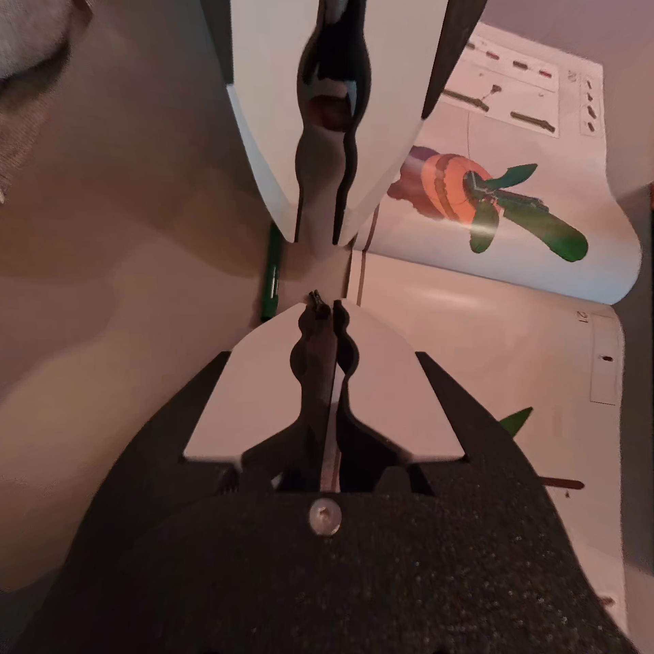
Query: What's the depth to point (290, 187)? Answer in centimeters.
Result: 11 cm
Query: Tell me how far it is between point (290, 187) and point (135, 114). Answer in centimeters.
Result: 12 cm
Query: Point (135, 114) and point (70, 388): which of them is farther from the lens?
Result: point (135, 114)
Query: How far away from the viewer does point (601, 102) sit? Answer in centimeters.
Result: 21 cm
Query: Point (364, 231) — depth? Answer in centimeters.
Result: 15 cm
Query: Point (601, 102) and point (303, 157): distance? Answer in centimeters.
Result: 24 cm
